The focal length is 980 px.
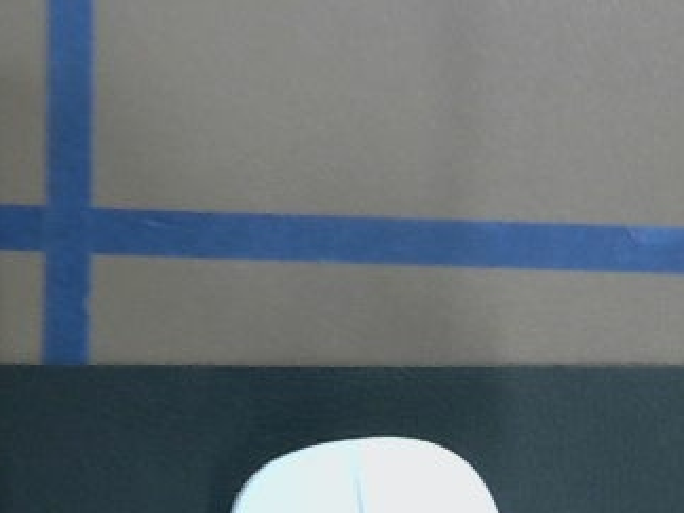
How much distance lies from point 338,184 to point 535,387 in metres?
0.06

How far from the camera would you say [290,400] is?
0.21 metres

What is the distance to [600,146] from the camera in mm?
214

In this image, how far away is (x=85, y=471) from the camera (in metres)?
0.21

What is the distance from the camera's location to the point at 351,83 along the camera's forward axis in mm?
212

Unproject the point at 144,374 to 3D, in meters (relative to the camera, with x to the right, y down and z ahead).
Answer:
(-0.042, 0.025, 0.208)

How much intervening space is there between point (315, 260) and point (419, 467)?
4.9 cm

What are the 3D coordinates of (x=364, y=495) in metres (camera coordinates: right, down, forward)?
(0.005, 0.049, 0.200)

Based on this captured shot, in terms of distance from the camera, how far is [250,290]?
21.0cm

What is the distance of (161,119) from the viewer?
0.21 metres

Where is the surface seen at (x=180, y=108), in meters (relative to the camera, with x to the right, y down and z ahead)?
(-0.035, -0.032, 0.210)

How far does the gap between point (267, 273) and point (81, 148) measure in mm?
48

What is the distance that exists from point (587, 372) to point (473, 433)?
0.091 ft

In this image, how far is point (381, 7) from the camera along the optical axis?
0.21 m

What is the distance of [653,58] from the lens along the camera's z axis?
215mm

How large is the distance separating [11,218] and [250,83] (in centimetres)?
5.9

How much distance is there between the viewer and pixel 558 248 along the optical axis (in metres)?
0.21

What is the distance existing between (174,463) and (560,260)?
9.4 centimetres
